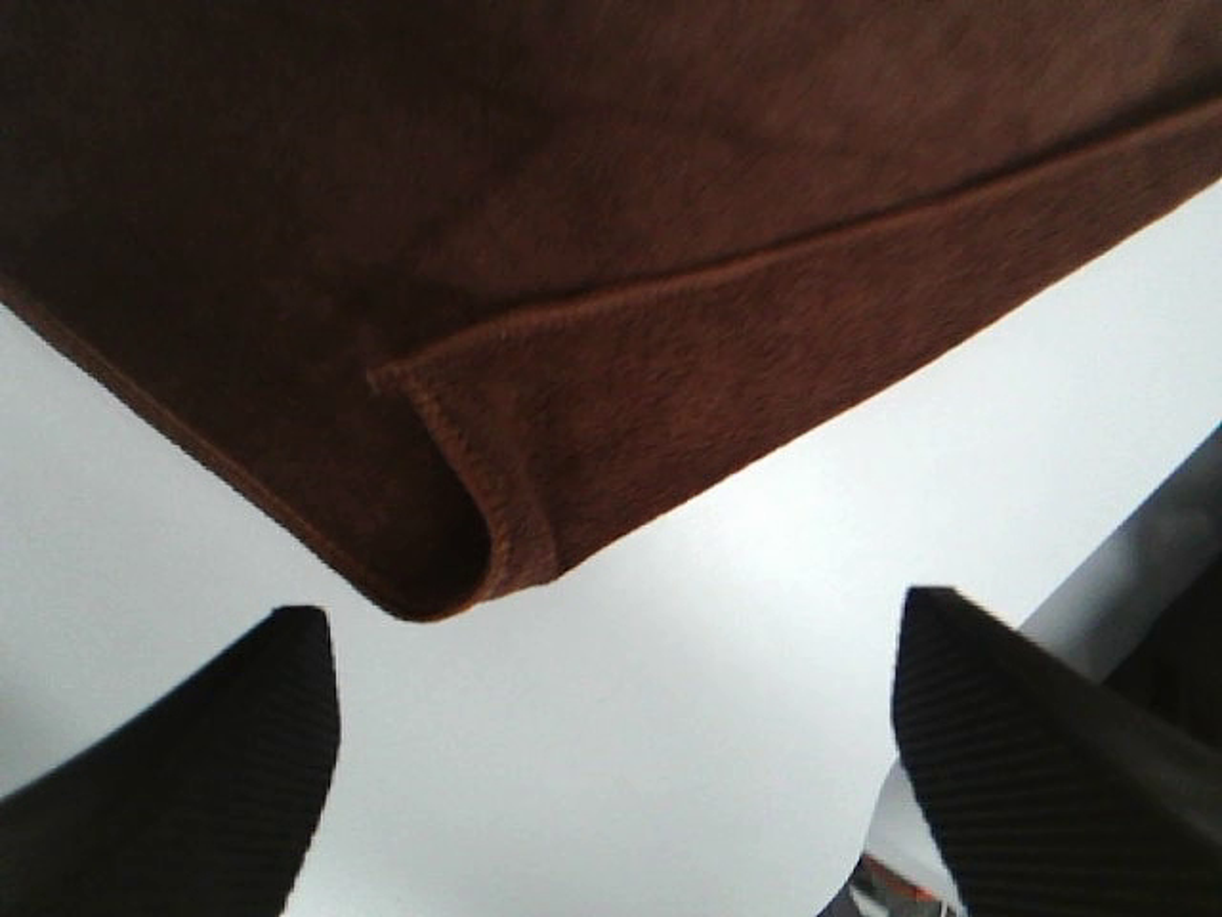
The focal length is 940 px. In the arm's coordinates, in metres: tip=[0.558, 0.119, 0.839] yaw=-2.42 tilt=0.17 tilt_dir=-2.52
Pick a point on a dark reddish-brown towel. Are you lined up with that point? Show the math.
Dark reddish-brown towel: at (468, 277)
Spot straight below the gripper: (527, 400)
Gap right in the picture ≈ -0.012 m
Gap up in the picture ≈ 0.026 m
Picture right, in the arm's axes = (cos(yaw), sin(yaw)) = (cos(-2.42), sin(-2.42)) = (-0.751, -0.661)
Picture up, in the arm's axes = (-sin(yaw), cos(yaw)) = (0.661, -0.751)
Move = gap right · picture right + gap up · picture up = -0.012 · (-0.751, -0.661) + 0.026 · (0.661, -0.751) = (0.026, -0.012) m
New position = tip + move = (0.558, 0.119) + (0.026, -0.012) = (0.584, 0.107) m
Distance to move = √(0.026² + (-0.012)²) = 0.029 m
Lined up (within 0.02 m)? 0.029 ≥ 0.02, so no
